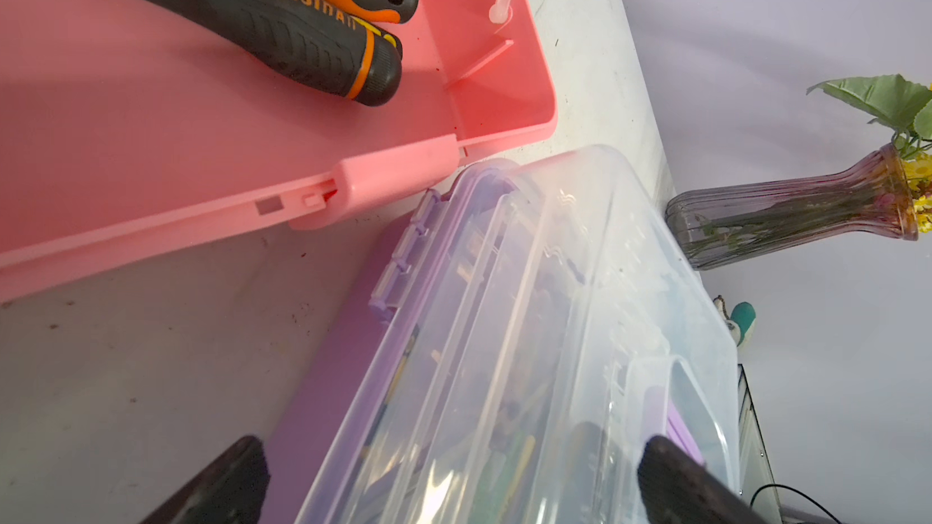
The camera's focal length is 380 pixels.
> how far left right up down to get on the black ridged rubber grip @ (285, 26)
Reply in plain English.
For the TCP to aim directly at the black ridged rubber grip @ (285, 26), the required in-plane correction is 7.1 cm left and 9.3 cm up.
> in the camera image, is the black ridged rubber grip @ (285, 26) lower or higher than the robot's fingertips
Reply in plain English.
The black ridged rubber grip @ (285, 26) is higher in the camera image.
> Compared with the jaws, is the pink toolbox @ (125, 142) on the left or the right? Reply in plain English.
To grasp the pink toolbox, the jaws have to slide left.
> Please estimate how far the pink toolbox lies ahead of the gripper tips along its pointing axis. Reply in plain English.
The along-axis distance from the fingertips to the pink toolbox works out to 7.4 cm.
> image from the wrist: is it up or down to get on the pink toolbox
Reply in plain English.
Going by the hand-eye camera, the hand must shift toward the pink toolbox up.
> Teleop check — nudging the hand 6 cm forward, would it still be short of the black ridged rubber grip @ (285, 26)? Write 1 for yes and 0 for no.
1
